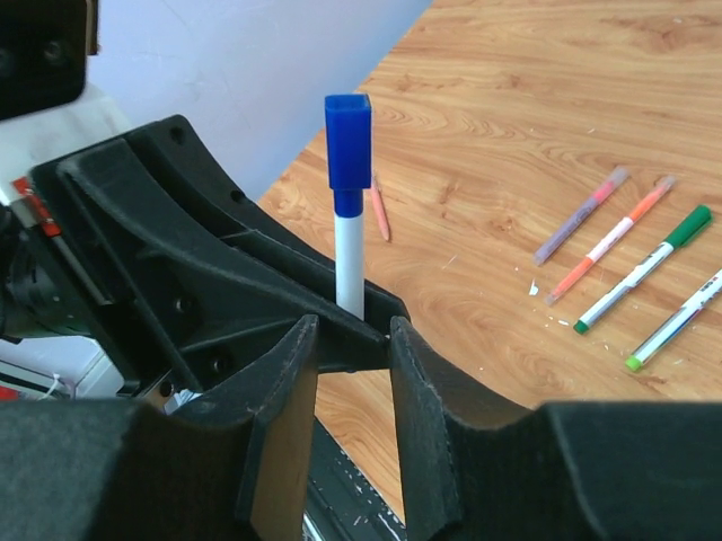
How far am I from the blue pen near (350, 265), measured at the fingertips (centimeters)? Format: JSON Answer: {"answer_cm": 2.2}
